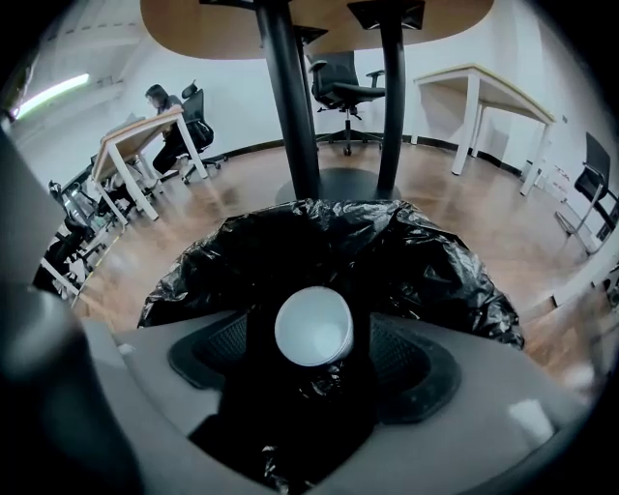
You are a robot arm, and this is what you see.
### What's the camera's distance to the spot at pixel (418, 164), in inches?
28.8 in from the camera.

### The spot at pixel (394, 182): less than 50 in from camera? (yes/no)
yes

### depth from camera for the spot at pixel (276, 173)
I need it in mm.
About 861 mm.

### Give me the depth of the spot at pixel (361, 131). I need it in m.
Depth: 1.237 m.

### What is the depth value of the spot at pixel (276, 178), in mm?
It's roughly 805 mm from the lens.

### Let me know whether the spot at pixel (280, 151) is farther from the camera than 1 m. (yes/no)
yes

